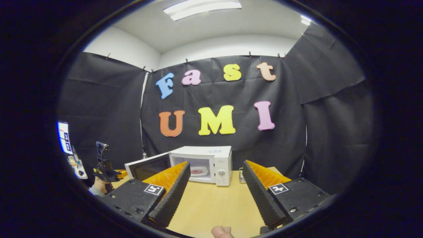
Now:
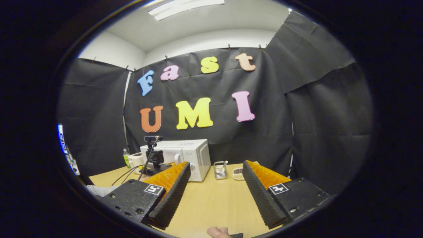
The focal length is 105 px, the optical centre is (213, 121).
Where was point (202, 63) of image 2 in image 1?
[225, 70]
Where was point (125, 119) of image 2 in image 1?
[141, 122]
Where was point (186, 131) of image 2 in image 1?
[208, 137]
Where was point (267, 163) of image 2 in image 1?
[281, 169]
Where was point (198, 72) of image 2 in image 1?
[221, 79]
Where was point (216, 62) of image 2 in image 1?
[238, 70]
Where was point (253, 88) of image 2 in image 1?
[273, 98]
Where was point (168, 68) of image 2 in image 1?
[189, 72]
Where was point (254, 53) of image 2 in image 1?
[274, 63]
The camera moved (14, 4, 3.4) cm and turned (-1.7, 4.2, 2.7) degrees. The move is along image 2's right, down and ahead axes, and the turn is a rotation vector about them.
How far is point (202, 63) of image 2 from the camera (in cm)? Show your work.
Match in image 1: (225, 70)
Lens distortion: too large to triangulate
Estimated depth ≈ 98.5 cm
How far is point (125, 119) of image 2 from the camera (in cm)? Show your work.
Match in image 1: (141, 122)
Lens distortion: too large to triangulate
Estimated depth ≈ 95.1 cm
